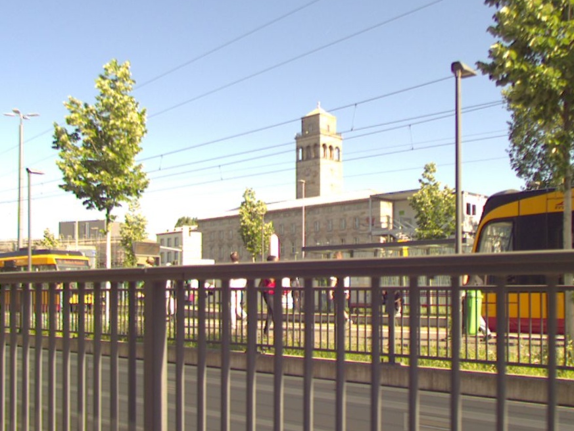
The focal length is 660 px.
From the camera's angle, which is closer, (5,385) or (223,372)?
(223,372)

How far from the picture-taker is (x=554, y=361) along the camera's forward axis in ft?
27.6

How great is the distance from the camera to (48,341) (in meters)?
13.6

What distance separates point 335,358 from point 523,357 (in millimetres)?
2655

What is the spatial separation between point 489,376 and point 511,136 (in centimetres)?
4650

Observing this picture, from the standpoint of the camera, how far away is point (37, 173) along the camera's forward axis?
20020 mm

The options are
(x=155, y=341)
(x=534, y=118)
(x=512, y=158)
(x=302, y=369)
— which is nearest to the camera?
(x=534, y=118)

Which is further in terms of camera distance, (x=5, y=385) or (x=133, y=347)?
(x=5, y=385)

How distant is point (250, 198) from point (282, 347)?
24.1m

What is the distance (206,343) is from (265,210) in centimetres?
2262

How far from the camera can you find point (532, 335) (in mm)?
13457

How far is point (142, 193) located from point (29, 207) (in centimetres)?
672

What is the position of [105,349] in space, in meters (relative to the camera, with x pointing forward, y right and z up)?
(12.25, -3.46, -2.48)

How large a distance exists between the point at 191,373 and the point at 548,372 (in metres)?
5.48

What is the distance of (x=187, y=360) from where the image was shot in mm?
10691

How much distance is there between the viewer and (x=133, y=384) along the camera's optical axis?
11481 millimetres

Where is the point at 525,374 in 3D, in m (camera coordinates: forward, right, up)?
(7.85, 2.88, -1.87)

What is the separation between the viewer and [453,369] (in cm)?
802

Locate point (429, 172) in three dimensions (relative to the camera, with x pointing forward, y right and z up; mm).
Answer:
(27081, 5755, 1641)

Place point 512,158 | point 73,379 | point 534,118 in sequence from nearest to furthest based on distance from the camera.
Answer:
point 534,118 < point 73,379 < point 512,158

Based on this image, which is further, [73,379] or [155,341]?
[73,379]

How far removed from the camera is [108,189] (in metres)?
14.4

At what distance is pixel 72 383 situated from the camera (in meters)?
12.7
